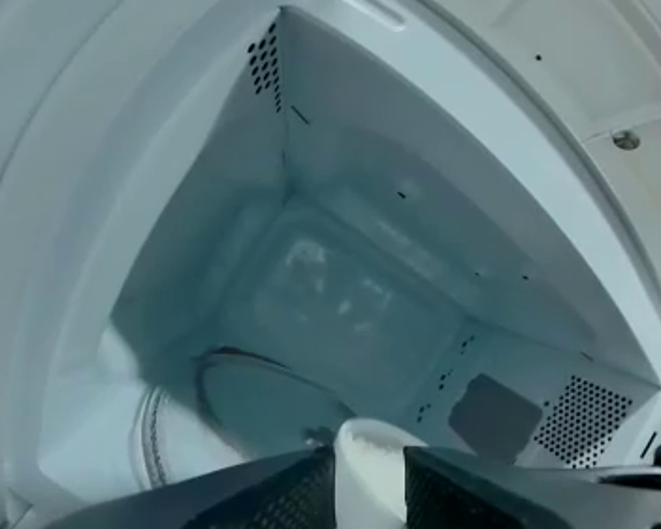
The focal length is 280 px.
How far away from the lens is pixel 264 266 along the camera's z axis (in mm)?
326

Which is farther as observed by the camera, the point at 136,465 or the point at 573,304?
the point at 573,304

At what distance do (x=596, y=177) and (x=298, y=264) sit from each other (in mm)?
286

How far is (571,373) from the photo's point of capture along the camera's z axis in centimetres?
17.0

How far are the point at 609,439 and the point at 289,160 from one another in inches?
12.05

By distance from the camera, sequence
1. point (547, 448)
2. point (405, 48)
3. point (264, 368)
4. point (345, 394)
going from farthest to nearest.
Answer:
1. point (345, 394)
2. point (264, 368)
3. point (547, 448)
4. point (405, 48)

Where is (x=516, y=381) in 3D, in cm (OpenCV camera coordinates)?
(17.6, 10.8, 21.9)

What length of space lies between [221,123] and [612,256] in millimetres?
163

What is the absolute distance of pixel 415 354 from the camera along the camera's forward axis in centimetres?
34.3

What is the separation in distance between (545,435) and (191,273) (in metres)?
0.32

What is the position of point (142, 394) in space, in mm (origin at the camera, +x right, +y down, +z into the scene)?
(-107, 68, 136)

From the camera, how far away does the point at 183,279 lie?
0.22 metres

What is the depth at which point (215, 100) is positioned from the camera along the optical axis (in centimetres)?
8.3

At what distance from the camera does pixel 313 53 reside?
3.45 inches

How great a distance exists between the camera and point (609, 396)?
0.428 ft

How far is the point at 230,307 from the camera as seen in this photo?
311 millimetres

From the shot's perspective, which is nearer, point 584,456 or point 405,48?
point 405,48

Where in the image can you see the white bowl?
[377,514]
